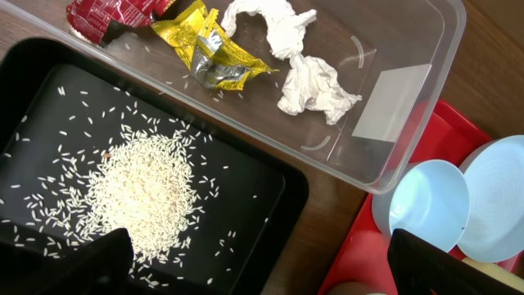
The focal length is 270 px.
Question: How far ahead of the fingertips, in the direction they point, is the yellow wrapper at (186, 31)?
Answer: 19.8 cm

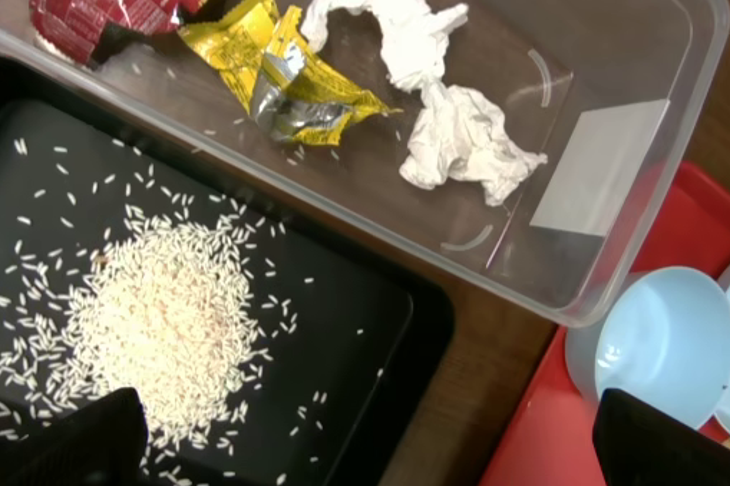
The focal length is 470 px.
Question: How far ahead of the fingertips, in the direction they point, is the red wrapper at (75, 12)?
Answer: 16.7 cm

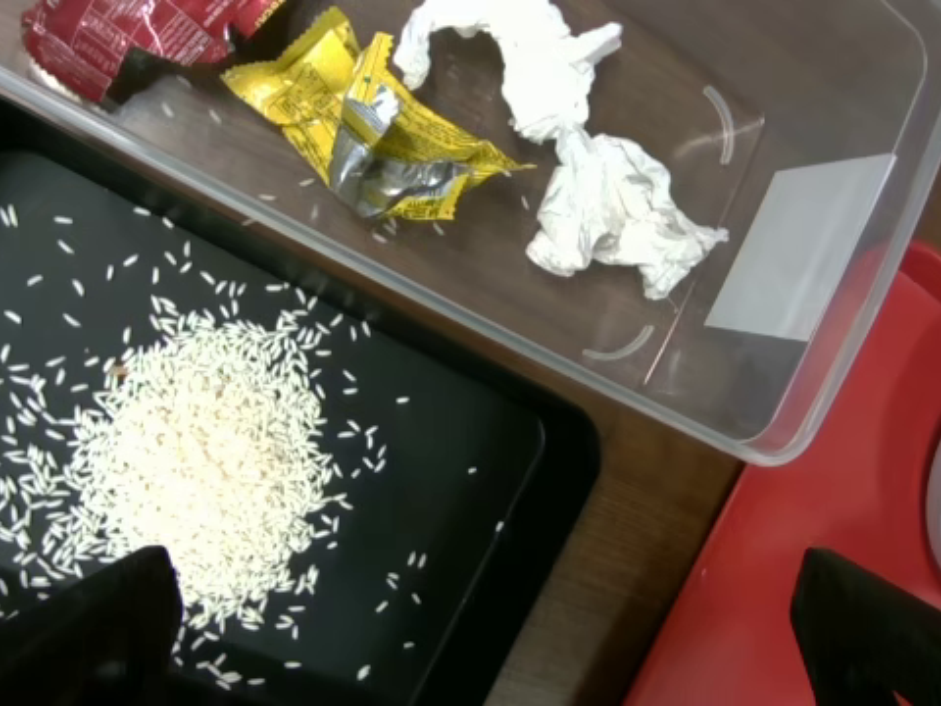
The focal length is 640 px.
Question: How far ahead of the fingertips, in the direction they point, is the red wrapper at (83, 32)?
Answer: 17.0 cm

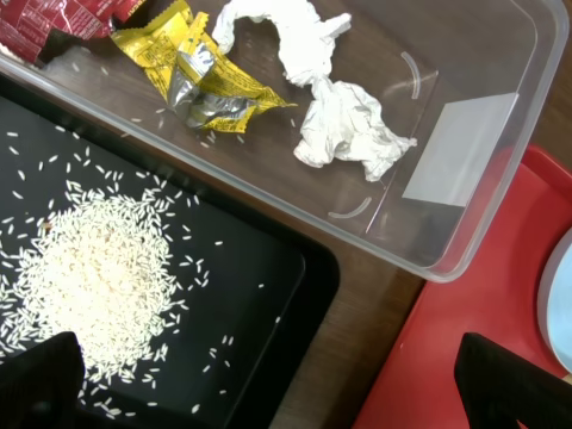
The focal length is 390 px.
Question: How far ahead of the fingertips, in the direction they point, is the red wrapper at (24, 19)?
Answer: 16.7 cm

